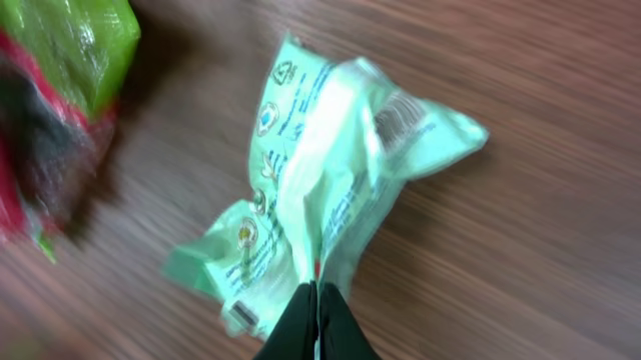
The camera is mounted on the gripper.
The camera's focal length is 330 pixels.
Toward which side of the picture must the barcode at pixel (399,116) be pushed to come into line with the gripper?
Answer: left
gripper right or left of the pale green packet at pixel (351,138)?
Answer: left
